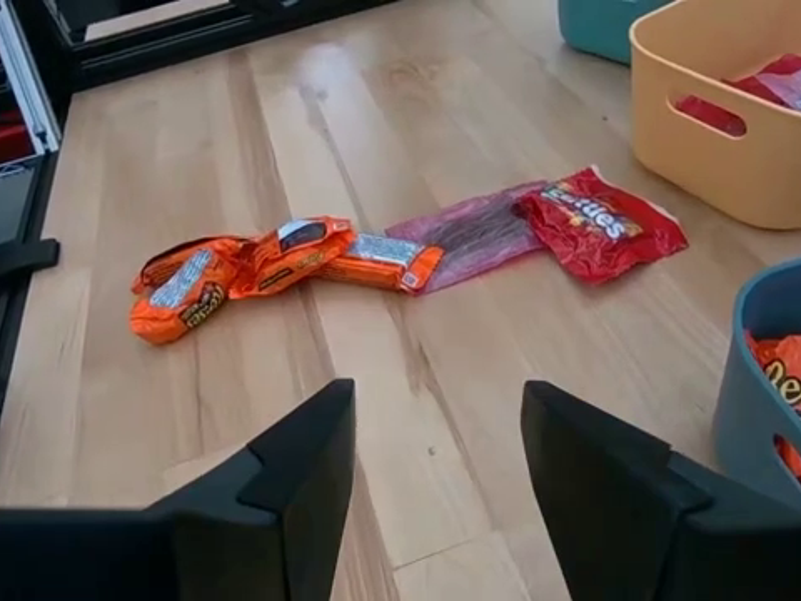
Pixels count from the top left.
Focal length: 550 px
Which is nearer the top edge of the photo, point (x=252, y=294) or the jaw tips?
point (x=252, y=294)
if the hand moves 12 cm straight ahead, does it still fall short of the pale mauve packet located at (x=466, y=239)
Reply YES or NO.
YES
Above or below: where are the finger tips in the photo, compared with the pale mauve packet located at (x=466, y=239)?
below
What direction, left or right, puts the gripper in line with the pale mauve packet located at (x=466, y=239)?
right
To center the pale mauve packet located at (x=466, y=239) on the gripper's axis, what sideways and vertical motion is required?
3.4 cm to the right; 2.3 cm down
